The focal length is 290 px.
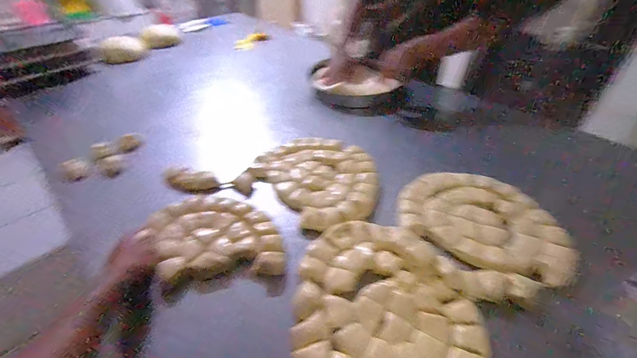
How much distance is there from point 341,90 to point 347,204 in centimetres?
67.6

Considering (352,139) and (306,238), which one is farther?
(352,139)

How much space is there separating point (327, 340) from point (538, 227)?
0.467 meters

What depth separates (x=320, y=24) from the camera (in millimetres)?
2452

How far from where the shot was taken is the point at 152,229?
526 mm

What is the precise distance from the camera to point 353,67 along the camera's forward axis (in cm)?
113.4

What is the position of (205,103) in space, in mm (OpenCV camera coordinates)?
(-531, -355, 1372)

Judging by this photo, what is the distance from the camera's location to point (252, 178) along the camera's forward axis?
64.0 centimetres

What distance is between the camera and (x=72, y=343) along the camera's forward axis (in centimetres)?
33.4

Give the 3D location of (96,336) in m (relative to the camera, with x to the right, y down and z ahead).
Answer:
(-0.269, 0.191, 0.353)

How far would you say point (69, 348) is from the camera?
33.0cm

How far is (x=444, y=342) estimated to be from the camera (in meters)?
0.406

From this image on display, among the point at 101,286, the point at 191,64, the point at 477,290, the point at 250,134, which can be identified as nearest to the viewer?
the point at 101,286

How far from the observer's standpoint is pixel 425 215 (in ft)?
1.930

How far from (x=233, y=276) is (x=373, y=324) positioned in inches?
9.28

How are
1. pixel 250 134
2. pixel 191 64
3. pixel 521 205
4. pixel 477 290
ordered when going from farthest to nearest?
pixel 250 134 → pixel 191 64 → pixel 521 205 → pixel 477 290

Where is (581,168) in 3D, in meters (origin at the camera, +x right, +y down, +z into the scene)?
(0.734, -0.030, 0.812)

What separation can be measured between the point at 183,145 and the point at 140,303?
0.825 meters

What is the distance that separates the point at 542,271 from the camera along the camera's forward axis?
1.662 ft

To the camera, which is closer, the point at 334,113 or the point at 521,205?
the point at 521,205

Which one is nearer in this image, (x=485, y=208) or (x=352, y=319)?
(x=352, y=319)

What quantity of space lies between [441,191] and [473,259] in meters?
0.157

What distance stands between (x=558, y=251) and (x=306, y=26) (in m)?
2.489
